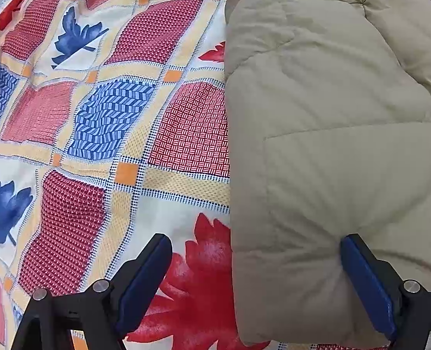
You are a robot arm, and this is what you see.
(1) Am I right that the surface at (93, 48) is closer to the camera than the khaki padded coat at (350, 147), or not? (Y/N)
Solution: N.
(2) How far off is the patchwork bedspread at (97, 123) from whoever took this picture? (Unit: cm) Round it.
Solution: About 23 centimeters.
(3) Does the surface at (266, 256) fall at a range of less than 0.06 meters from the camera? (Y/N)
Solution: N.
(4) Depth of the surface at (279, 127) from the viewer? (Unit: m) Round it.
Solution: About 0.12 meters from the camera.
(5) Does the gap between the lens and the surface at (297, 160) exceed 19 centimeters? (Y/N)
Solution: N.
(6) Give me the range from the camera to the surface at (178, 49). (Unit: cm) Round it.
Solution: 26 centimeters or so.
